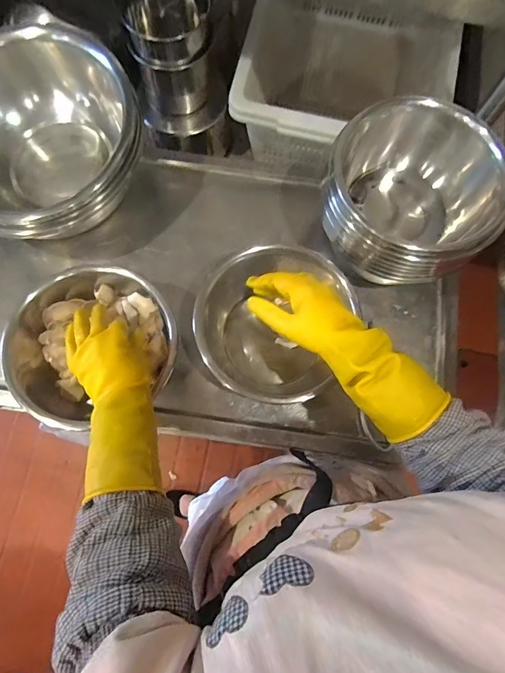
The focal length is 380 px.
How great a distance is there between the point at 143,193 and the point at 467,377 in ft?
4.267

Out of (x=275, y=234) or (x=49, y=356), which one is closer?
(x=49, y=356)

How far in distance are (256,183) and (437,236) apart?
33.3cm

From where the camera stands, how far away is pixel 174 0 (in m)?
0.692

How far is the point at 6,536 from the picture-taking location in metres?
1.225

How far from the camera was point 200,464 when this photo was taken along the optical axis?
128.0cm

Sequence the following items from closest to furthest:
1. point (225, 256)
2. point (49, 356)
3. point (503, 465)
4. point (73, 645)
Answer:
point (73, 645), point (503, 465), point (49, 356), point (225, 256)

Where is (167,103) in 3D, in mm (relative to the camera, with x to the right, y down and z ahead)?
(-179, -483, 825)

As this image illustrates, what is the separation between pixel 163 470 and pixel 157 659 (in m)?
1.058

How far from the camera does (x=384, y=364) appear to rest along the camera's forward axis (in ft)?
1.269

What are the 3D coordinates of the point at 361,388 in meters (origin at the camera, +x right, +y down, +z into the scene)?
(0.111, 0.055, 0.397)

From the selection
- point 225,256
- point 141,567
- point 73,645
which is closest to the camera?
point 73,645

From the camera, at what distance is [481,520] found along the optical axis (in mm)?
242

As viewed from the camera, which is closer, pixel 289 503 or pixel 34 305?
pixel 289 503

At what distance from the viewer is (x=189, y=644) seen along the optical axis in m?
0.250

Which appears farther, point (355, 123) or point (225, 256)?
point (225, 256)

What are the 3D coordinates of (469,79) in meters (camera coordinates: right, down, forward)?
(0.471, -0.555, 0.879)

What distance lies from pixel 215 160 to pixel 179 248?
0.614ft

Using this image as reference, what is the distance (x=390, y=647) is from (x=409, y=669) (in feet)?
0.038

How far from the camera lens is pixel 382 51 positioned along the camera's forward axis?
37.77 inches

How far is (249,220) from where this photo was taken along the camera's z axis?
71.5 cm

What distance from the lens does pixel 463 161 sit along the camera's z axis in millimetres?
571

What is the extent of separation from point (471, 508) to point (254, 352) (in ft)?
1.338
